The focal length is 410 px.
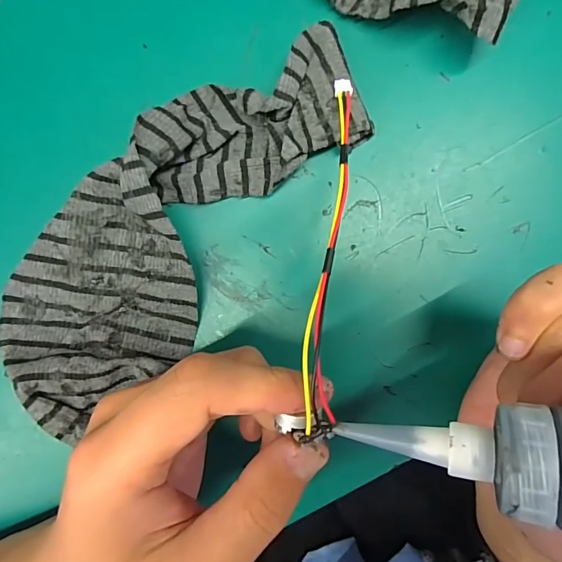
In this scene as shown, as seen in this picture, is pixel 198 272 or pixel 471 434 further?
pixel 198 272

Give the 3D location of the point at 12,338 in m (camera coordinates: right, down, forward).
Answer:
(-0.131, 0.028, 0.203)

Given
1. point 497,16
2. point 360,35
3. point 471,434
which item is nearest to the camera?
point 471,434

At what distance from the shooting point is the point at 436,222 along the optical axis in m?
0.20

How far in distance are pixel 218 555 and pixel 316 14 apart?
0.760 feet

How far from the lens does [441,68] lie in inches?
8.07

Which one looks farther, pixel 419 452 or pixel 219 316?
pixel 219 316

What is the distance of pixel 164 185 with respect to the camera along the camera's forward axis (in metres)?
0.20

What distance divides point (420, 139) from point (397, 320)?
9.0cm

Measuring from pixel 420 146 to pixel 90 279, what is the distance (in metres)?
0.17

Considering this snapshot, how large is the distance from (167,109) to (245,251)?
74 mm

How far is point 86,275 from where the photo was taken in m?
0.20

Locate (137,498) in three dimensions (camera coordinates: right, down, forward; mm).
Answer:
(-43, 65, 124)

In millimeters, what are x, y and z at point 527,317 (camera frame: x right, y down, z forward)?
(81, 12, 136)

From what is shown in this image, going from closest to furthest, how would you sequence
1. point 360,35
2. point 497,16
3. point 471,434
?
1. point 471,434
2. point 497,16
3. point 360,35

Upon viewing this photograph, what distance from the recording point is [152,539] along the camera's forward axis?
0.432ft

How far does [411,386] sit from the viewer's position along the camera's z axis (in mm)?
207

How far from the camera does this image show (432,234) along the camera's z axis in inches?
8.08

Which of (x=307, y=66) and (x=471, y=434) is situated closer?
(x=471, y=434)

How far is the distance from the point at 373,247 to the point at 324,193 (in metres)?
0.04

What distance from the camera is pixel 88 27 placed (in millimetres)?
246

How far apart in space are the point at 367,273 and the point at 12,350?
0.18m

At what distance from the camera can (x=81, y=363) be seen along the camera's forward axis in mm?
187
